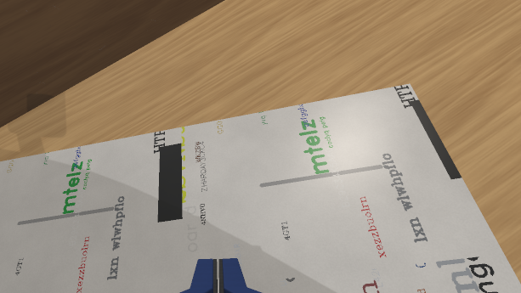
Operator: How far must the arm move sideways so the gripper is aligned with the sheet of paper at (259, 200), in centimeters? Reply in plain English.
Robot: 2.4 centimetres to the right to line up with the sheet of paper at (259, 200).
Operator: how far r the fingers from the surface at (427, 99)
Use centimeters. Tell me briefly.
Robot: approx 15.8 centimetres
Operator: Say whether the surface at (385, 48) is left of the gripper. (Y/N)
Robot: N
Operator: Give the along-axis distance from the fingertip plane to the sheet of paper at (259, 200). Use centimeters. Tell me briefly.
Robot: About 3.8 centimetres along the axis.
